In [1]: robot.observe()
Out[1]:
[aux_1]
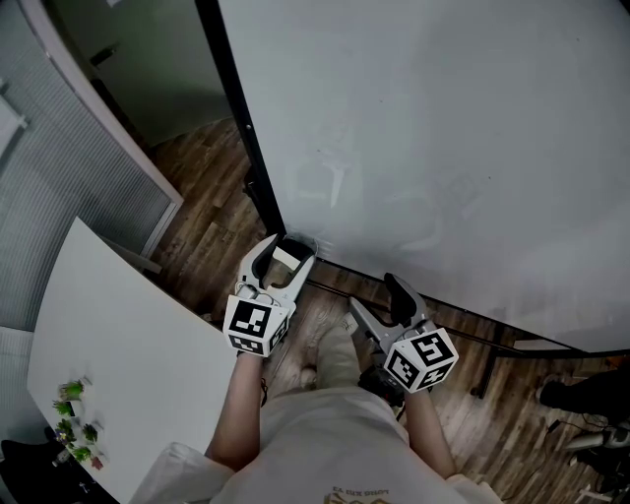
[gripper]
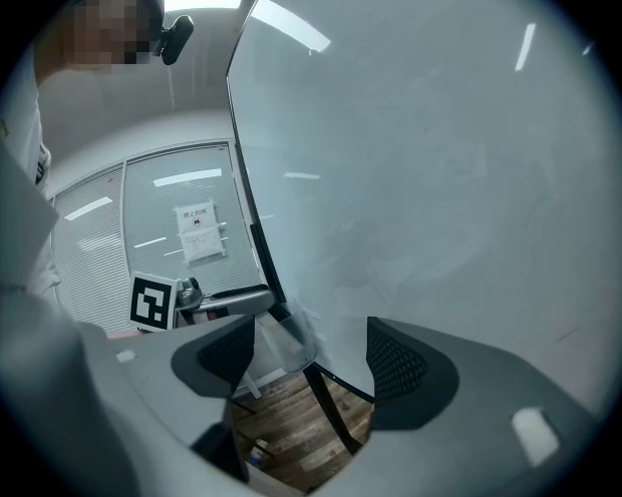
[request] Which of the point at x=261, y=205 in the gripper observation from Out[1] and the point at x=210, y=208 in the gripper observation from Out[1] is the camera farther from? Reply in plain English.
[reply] Looks like the point at x=210, y=208 in the gripper observation from Out[1].
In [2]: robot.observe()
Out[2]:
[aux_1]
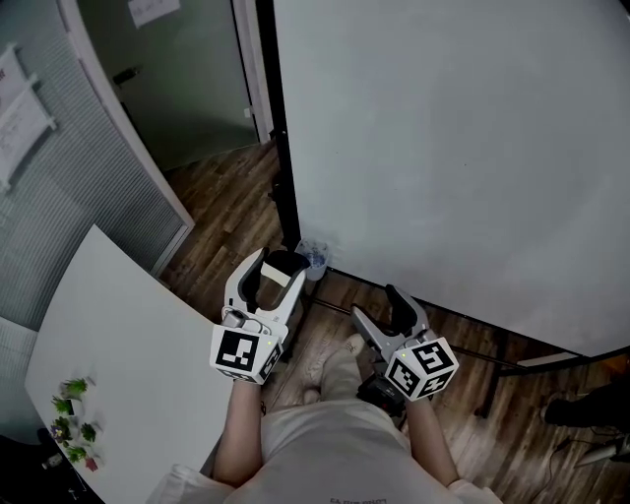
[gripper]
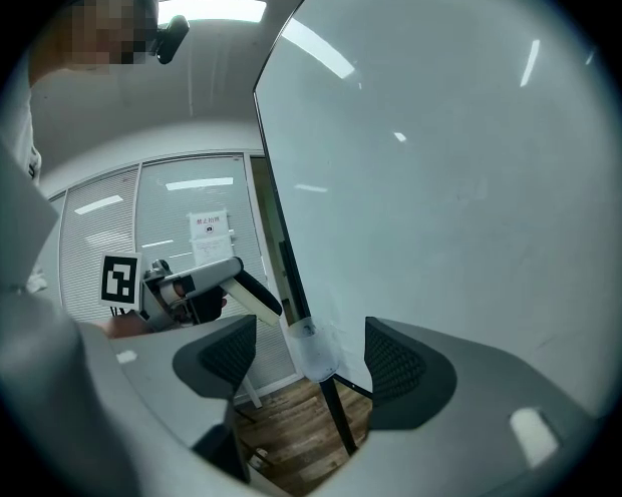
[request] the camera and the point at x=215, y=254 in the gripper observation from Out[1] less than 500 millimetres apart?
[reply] no
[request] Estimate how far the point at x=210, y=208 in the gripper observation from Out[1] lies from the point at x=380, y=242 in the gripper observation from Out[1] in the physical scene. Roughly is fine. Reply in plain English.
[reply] My estimate is 1378 millimetres.
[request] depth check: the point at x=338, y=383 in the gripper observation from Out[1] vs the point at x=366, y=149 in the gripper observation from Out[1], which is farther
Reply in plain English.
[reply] The point at x=338, y=383 in the gripper observation from Out[1], it's more distant.
